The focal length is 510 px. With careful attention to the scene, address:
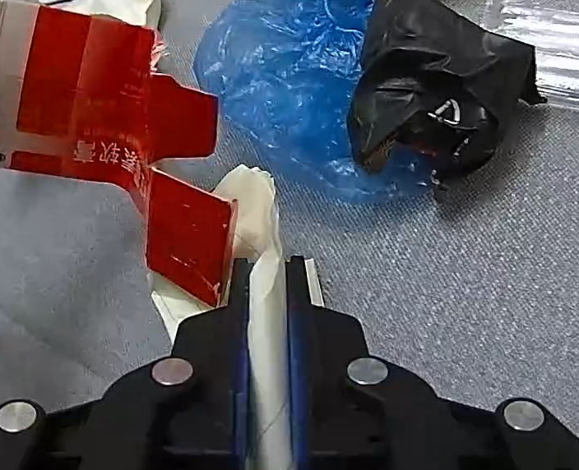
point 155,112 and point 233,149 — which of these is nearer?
point 155,112

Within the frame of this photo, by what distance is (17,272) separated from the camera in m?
0.209

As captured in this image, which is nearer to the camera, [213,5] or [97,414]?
[97,414]

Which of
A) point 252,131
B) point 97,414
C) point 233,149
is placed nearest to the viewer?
point 97,414

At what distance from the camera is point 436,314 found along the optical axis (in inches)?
5.48

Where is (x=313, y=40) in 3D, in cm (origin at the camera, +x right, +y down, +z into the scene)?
(0.8, -6.3, 15.7)

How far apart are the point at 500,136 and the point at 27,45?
14.0cm

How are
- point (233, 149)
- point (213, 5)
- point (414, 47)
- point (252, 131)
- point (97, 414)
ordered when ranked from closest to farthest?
point (97, 414), point (414, 47), point (252, 131), point (233, 149), point (213, 5)

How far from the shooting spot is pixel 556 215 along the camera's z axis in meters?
0.136

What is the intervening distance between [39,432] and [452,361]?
10.5cm

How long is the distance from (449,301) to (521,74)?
0.224 feet

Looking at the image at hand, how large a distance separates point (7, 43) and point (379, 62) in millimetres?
111

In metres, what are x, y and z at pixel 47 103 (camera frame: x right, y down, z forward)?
(-0.074, -0.038, 0.138)

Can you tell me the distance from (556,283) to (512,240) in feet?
0.061

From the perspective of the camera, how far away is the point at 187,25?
0.771 ft

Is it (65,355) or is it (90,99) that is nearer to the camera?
(90,99)

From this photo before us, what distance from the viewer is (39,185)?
8.99 inches

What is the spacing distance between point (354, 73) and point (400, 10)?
0.026 metres

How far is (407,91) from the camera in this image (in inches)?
5.38

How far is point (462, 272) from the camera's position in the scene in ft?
0.462

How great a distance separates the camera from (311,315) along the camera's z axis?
9.7 cm

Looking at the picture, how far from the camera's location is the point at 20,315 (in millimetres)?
198

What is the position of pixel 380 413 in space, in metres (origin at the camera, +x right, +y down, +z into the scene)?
(0.014, 0.028, 0.075)
